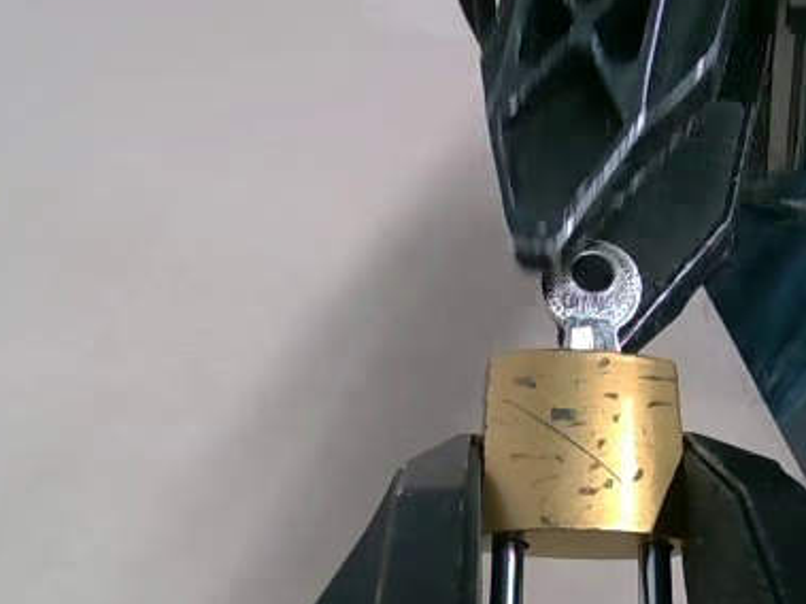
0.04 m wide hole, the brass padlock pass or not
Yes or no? Yes
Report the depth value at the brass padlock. 0.092 m
